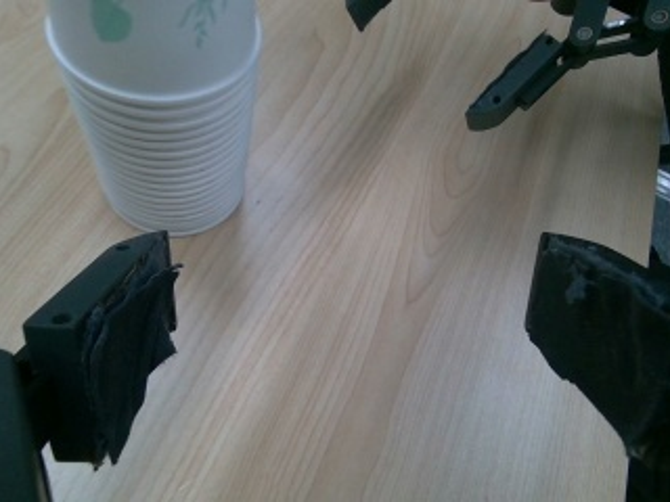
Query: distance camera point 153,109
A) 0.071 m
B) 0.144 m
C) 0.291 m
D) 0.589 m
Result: B
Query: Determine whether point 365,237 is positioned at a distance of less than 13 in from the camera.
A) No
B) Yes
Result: B
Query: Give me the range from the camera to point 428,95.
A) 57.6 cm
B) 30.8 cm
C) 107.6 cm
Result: B
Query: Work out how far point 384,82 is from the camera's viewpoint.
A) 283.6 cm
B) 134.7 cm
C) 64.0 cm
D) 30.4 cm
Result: D
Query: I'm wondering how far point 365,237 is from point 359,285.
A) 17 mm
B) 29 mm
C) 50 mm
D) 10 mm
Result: B
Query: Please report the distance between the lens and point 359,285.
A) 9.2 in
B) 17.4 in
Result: A
